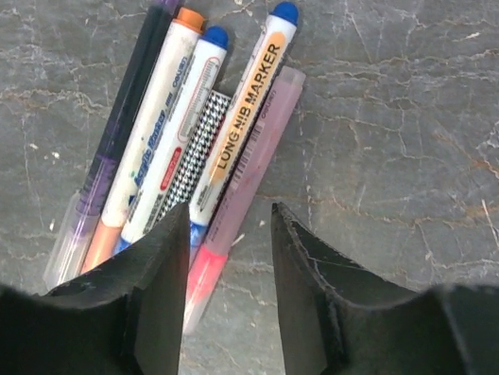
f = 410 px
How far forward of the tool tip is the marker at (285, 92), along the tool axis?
1.8 in
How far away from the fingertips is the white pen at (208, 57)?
2.3 in
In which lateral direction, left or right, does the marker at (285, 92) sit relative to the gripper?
Right
